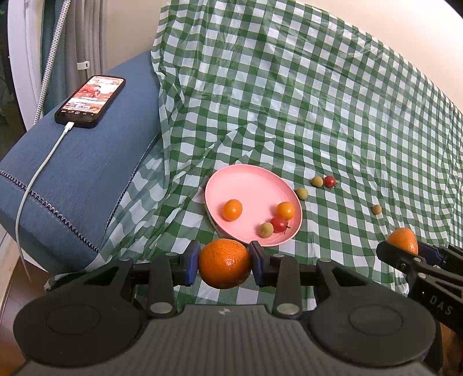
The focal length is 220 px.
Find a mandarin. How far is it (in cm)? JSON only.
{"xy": [224, 263], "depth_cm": 11.5}
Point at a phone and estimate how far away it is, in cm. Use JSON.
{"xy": [90, 101], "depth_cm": 27.0}
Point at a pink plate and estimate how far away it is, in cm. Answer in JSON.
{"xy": [248, 185], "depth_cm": 45.6}
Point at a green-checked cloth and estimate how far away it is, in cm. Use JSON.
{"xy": [289, 115], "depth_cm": 61.9}
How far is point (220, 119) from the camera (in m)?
0.585
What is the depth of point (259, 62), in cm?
56.3
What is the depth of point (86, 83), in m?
0.297
